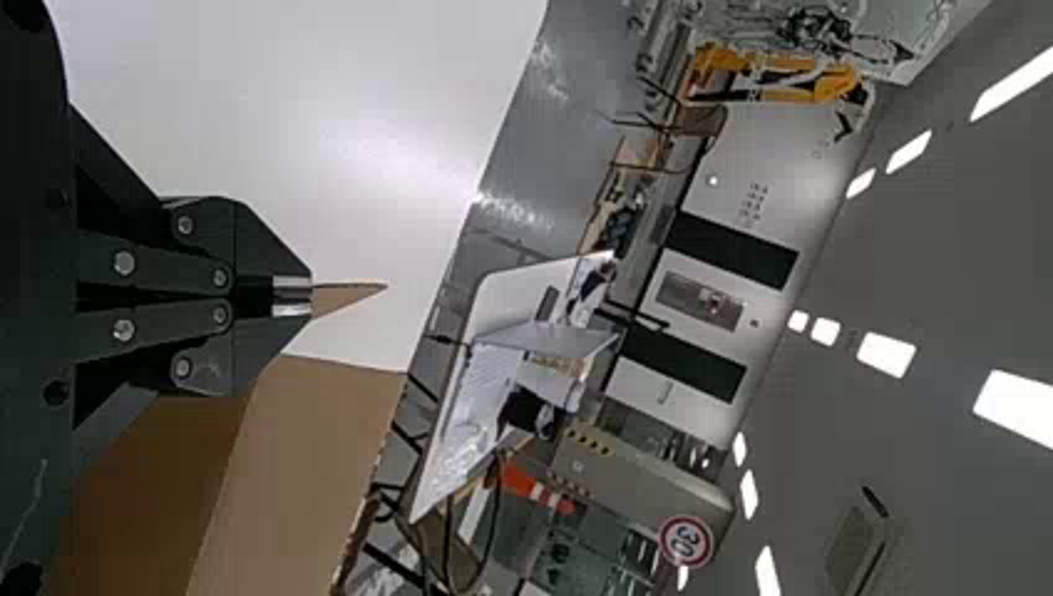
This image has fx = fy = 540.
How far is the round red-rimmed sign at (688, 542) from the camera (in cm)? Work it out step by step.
True span ≈ 43.0 cm
Edges: (661, 542), (714, 542)
Span in pixels = 714 − 661 = 53 px
Distance = focal length × true span ÷ span in pixels = 540 × 43.0 ÷ 53 = 438.1 cm
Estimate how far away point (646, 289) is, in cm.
1027.7
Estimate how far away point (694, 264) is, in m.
9.99
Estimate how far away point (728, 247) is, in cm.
977.1
